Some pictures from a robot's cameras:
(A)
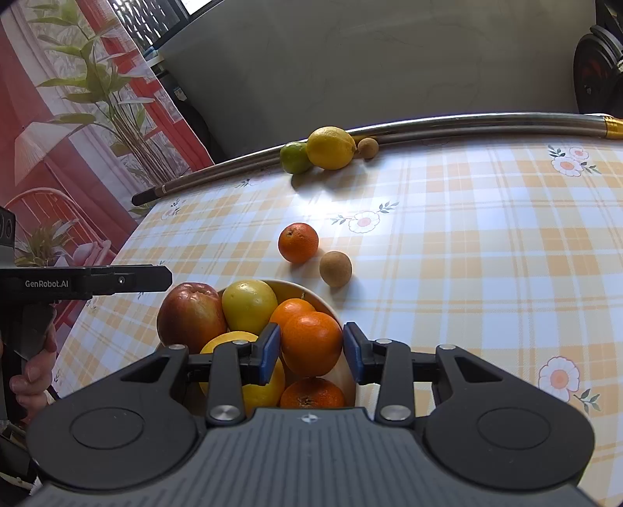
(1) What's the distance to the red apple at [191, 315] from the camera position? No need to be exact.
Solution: Roughly 193 millimetres
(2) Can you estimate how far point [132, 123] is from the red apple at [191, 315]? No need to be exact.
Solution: Roughly 919 millimetres
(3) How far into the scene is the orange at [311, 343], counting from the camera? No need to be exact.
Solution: Roughly 125 millimetres
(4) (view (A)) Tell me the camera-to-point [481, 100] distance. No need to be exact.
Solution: Roughly 1014 millimetres
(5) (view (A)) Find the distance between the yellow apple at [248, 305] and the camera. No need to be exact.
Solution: Roughly 206 millimetres
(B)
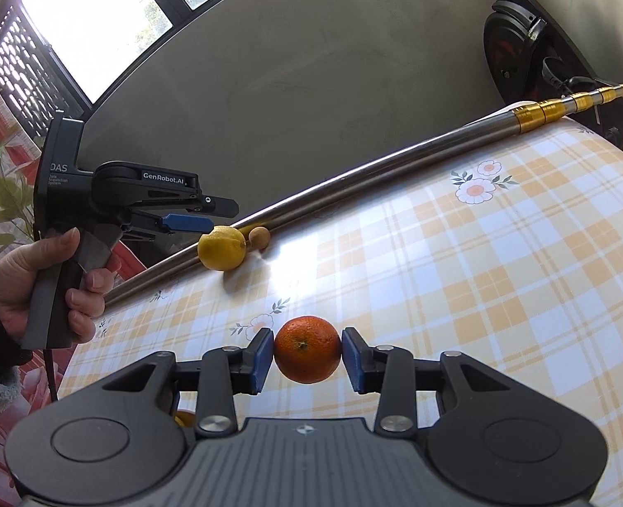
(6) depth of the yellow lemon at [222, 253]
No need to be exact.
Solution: Roughly 350 millimetres
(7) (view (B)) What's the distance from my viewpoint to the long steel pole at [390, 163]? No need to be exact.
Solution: Roughly 328 millimetres
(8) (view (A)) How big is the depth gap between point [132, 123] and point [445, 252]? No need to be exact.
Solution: Roughly 558 millimetres
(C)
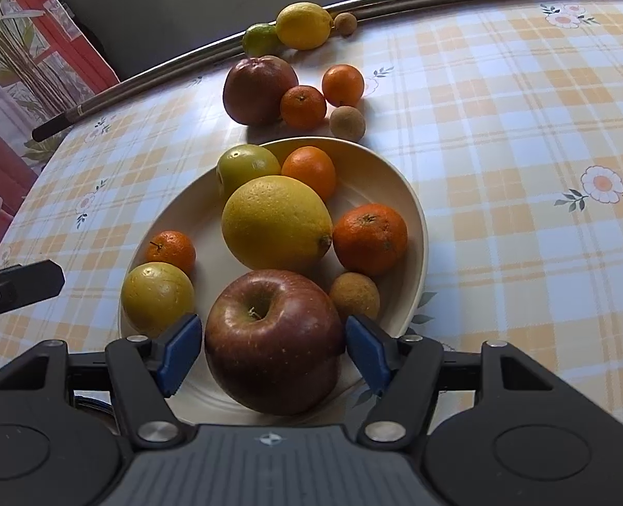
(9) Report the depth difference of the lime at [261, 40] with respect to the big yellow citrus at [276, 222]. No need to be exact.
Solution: Roughly 199 millimetres
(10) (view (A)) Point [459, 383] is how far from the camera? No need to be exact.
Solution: Roughly 62 millimetres
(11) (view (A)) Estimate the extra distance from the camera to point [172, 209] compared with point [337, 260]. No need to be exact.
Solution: Roughly 295 millimetres
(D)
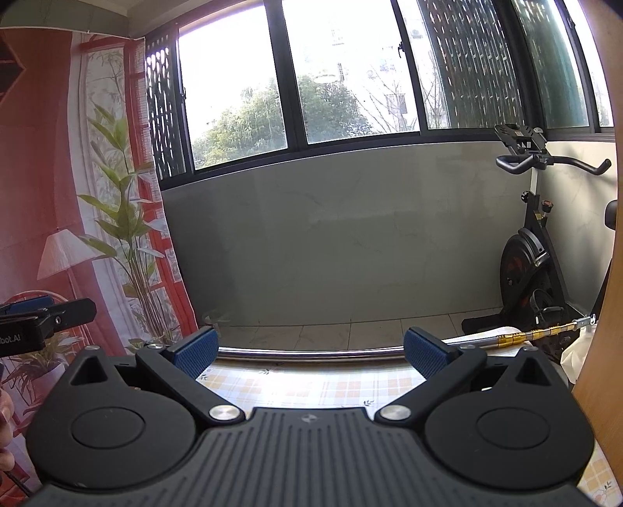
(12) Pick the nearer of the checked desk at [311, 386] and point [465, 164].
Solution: The checked desk at [311, 386]
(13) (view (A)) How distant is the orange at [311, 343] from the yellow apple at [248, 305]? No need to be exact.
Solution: Roughly 93 millimetres
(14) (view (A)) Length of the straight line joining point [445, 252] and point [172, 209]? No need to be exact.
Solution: Roughly 496 millimetres
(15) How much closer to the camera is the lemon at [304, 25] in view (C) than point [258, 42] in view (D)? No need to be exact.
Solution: 1115 millimetres
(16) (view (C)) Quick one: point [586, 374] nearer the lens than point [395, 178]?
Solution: Yes
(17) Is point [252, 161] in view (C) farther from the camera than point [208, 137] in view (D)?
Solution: No
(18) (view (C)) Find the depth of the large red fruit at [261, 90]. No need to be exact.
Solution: Roughly 300 millimetres
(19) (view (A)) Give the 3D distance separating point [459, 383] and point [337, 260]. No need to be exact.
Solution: Roughly 170 millimetres
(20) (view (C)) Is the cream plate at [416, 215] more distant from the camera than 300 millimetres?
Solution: No
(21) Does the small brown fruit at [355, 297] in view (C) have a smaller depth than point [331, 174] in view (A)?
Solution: Yes
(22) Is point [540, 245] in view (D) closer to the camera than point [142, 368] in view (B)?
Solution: No
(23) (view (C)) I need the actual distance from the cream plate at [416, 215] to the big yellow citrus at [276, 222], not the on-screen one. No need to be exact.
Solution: Roughly 73 millimetres
